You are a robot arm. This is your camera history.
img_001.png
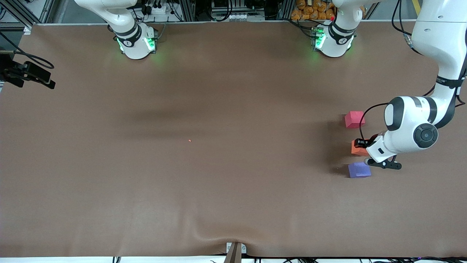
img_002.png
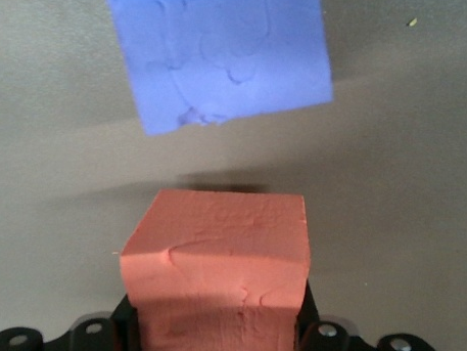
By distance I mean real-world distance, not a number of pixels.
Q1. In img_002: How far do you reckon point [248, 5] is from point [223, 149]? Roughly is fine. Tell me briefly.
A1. The straight-line distance between point [248, 5] and point [223, 149] is 87 mm.

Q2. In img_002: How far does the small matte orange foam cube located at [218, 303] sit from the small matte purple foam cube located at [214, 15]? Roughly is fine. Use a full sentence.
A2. The small matte orange foam cube located at [218, 303] lies at a distance from the small matte purple foam cube located at [214, 15] of about 88 mm.

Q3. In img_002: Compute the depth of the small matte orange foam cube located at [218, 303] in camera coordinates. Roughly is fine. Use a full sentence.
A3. The estimated depth of the small matte orange foam cube located at [218, 303] from the camera is 128 mm.

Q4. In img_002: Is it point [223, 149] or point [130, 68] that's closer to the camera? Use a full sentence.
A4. In the depth comparison of point [223, 149] and point [130, 68], the closer one is point [130, 68].

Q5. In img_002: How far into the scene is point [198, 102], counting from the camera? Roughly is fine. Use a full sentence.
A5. The estimated depth of point [198, 102] from the camera is 123 mm.

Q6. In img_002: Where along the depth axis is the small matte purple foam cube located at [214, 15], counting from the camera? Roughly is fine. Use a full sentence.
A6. The distance from the camera to the small matte purple foam cube located at [214, 15] is 113 mm.

